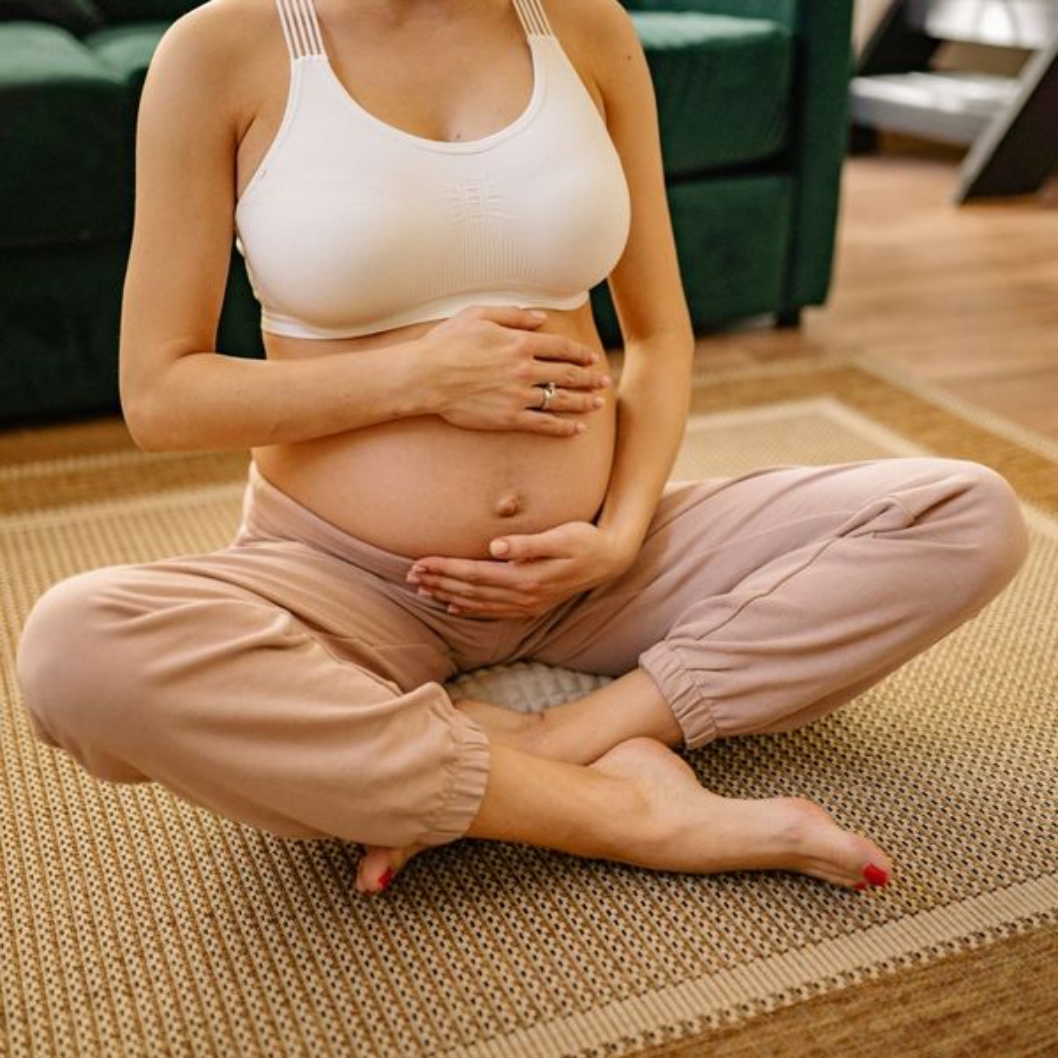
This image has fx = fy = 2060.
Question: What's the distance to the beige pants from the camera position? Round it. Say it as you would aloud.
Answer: one hundred fifty-four centimetres

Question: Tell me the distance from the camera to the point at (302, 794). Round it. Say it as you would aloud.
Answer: one hundred forty-one centimetres

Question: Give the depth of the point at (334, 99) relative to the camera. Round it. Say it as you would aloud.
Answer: one hundred forty-nine centimetres

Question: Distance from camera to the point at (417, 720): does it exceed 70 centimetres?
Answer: yes

